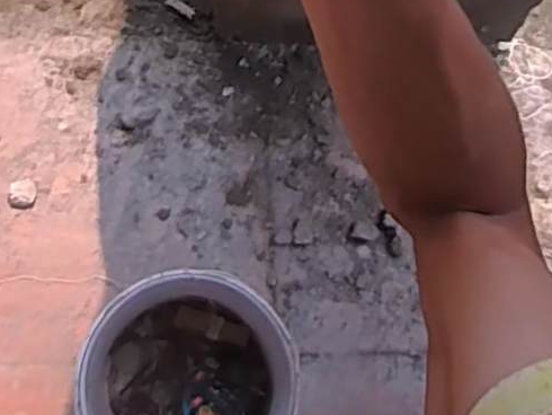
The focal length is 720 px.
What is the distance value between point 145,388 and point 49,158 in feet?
0.94

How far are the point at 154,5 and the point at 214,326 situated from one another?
1.369ft

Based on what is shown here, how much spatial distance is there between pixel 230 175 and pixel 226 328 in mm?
194

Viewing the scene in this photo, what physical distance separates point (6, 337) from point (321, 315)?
348mm

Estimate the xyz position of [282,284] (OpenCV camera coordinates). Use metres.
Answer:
(0.006, 0.087, 0.833)

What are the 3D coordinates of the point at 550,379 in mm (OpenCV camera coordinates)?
(108, 67, 304)

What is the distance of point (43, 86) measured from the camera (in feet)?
2.81

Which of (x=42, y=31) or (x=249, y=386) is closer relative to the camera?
(x=249, y=386)

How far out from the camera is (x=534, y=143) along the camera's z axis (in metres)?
0.93

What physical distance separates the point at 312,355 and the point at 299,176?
20.7cm

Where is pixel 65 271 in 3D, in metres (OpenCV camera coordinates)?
(-0.238, 0.072, 0.803)

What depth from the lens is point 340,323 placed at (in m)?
0.83

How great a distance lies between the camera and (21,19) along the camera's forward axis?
87.1cm

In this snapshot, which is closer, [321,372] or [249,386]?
[249,386]

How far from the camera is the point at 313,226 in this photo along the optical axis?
2.810 feet

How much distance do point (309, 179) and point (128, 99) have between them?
242mm

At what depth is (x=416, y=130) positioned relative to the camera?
35.0cm

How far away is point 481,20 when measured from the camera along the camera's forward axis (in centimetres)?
90.1

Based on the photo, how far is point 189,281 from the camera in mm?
626

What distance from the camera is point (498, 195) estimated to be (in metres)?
0.37
